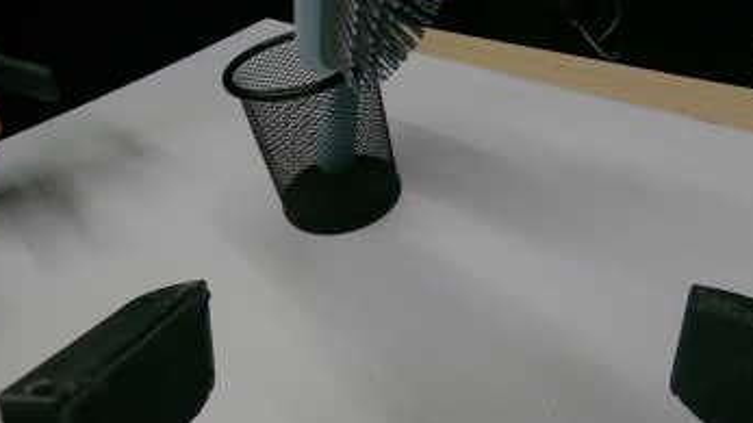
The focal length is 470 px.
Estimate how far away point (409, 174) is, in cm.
33.4
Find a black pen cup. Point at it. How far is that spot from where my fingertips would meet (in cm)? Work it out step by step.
Where the fingertips would meet: at (431, 287), depth ≈ 11.2 cm
Black pen cup: at (315, 116), depth ≈ 24.7 cm
Ahead = object depth − fingertip depth = 24.7 − 11.2 = 13.5 cm
Right of the fingertips ≈ -5.0 cm
Down from the fingertips ≈ -8.2 cm
Total distance = √(ahead² + right² + down²) = √(13.5² + (-5.0)² + (-8.2)²) = 16.6 cm
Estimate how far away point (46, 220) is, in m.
0.38
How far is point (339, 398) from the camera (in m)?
0.22
